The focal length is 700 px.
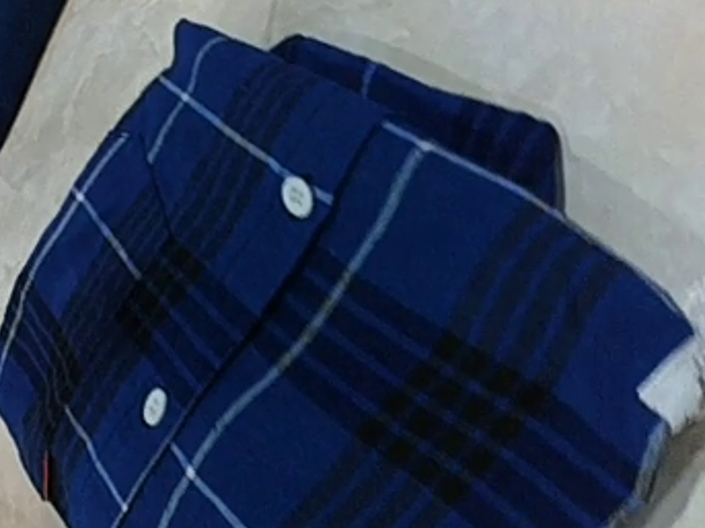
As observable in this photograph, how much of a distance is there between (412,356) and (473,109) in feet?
0.281

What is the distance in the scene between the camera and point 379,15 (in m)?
0.280

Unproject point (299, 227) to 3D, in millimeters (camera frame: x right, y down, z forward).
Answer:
(-17, -12, 220)

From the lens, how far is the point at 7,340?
1.024ft

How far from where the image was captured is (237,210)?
240mm

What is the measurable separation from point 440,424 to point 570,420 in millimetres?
34

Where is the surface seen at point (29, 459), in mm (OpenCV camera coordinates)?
(-142, 88, 280)

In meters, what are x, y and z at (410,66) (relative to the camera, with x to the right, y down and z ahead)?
(0.022, -0.076, 0.262)

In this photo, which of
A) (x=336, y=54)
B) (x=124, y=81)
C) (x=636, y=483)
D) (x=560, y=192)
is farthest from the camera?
(x=124, y=81)

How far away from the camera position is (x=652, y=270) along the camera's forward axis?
18.7cm

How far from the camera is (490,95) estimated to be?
23.7 centimetres

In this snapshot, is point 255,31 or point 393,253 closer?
point 393,253

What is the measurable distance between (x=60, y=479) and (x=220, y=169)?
0.141 meters

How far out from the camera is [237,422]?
0.206 meters

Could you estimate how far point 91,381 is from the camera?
25.1 centimetres

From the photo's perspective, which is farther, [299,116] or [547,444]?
[299,116]

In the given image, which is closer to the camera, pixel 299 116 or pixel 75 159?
pixel 299 116

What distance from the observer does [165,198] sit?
266 millimetres

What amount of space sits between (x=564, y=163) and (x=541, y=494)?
0.345 feet

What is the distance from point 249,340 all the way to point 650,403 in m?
0.123

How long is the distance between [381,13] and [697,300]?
0.175 m

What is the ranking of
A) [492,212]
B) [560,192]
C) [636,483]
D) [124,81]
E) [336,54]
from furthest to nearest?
[124,81] > [336,54] > [560,192] > [492,212] > [636,483]

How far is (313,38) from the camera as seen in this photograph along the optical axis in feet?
0.988
